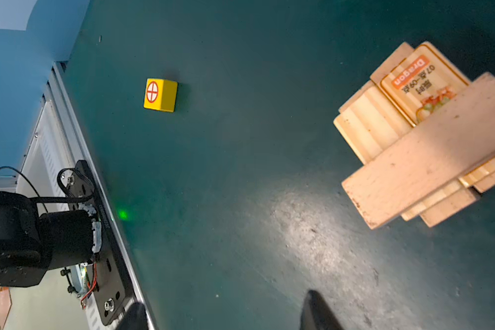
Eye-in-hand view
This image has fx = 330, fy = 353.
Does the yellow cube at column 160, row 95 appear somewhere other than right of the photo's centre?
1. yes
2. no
1. yes
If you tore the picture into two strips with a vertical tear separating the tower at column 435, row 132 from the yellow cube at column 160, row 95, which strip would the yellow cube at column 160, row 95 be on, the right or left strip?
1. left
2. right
1. left
